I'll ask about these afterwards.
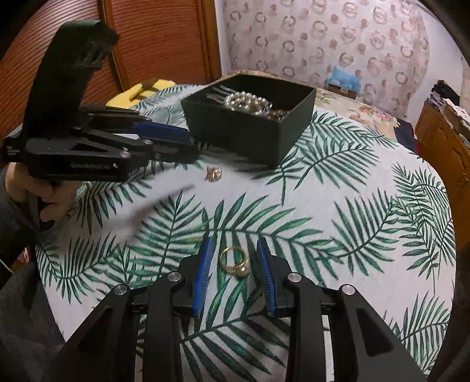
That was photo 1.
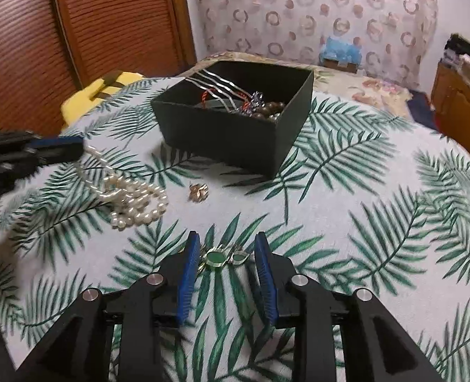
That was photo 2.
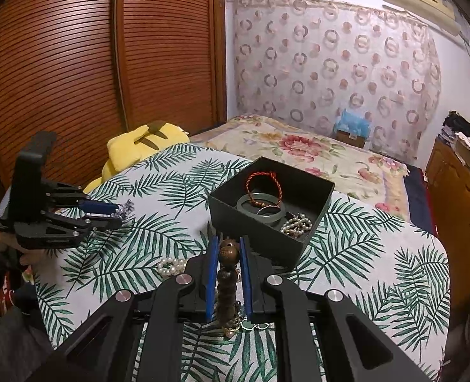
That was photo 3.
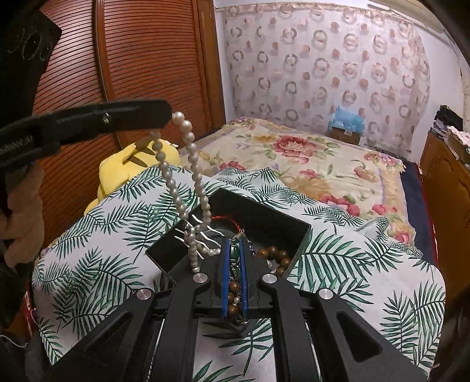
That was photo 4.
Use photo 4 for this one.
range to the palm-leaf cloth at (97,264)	21.7 cm
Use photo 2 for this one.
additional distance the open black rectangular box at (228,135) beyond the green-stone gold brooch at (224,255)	2.6 cm
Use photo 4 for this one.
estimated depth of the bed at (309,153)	98.1 cm
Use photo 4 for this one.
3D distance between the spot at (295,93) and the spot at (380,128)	98.2 cm
